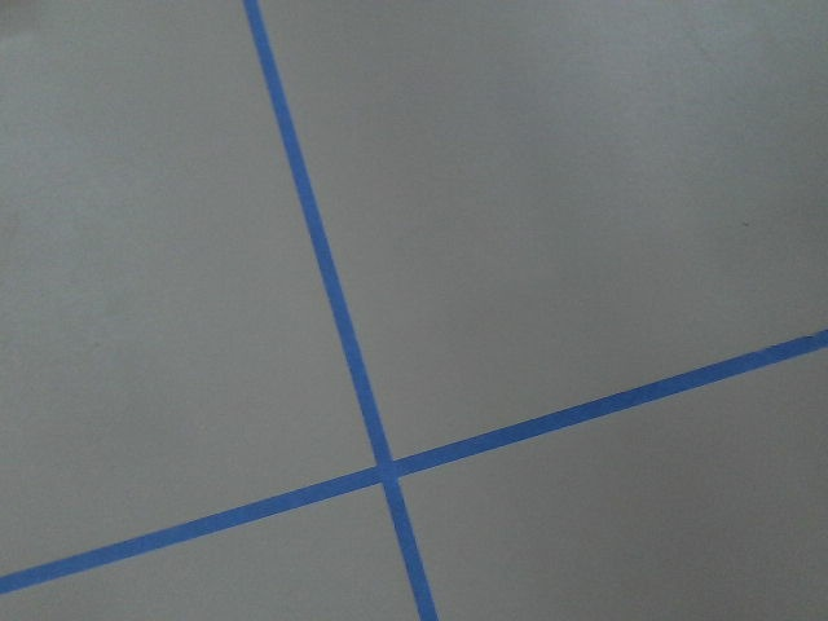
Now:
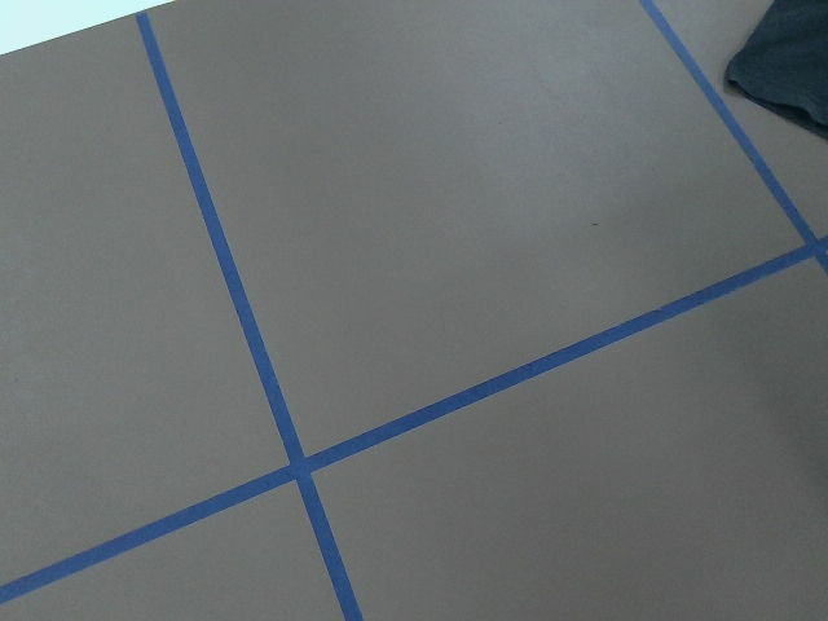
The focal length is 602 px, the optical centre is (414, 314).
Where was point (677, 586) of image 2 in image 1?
out of view
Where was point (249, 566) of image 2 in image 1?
[326, 565]
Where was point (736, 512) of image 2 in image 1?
out of view
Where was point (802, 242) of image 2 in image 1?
out of view
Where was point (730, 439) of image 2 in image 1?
out of view
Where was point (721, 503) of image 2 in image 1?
out of view
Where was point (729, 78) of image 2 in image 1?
out of view
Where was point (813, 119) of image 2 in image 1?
out of view
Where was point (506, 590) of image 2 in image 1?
out of view
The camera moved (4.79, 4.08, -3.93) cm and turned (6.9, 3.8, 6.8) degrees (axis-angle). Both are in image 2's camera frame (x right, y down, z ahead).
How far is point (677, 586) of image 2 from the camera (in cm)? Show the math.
Match in image 1: out of view, so can't triangulate
Depth ≈ 37.0 cm
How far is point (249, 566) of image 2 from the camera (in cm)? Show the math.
Match in image 1: (326, 565)
Lens distortion: small
Corrected for the turn = (326, 565) rotated by (-6.9, -3.8, -6.8) degrees = (315, 670)
Parallax in y = 670 − 566 = 104 px
Pixels from centre = 670 − 314 = 356 px
Depth = (focal length × move down − pixels from centre × move ahead) / parallax = (602 × 4.08 − 356 × (-3.93)) / 104 = (2456.16 − (-1399.08)) / 104 = 3855.24 / 104 = 37.1 cm
